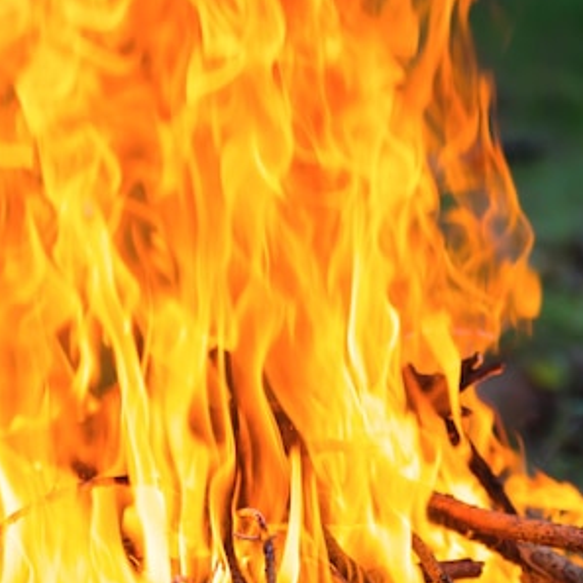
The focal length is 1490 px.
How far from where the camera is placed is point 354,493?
3109 mm

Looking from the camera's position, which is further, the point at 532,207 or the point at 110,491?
the point at 532,207

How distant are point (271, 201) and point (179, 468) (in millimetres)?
641

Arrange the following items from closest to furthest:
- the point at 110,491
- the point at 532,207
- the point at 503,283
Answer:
the point at 110,491
the point at 503,283
the point at 532,207

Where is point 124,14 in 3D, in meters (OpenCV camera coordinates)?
(-0.39, -0.64, 3.54)

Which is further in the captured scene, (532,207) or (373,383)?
(532,207)

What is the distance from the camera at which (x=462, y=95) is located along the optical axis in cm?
374

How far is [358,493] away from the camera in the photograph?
311cm

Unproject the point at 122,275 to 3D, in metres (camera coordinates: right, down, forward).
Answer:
(-0.37, -0.03, 3.25)

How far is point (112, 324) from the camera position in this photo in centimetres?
320

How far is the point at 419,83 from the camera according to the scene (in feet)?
11.7

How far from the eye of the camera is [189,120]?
3336 millimetres

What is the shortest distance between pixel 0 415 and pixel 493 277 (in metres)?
1.34

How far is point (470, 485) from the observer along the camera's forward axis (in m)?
3.44

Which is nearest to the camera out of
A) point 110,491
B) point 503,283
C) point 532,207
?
point 110,491

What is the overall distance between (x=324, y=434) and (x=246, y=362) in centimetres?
24

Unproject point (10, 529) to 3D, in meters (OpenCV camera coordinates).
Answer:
(-0.57, 0.48, 2.99)

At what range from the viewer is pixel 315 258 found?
3331 millimetres

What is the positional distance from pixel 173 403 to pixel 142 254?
42 centimetres

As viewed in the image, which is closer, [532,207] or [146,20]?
[146,20]

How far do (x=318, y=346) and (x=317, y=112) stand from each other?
567 millimetres

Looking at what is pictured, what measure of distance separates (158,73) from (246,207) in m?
0.45

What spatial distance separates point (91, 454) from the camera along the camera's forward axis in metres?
3.26
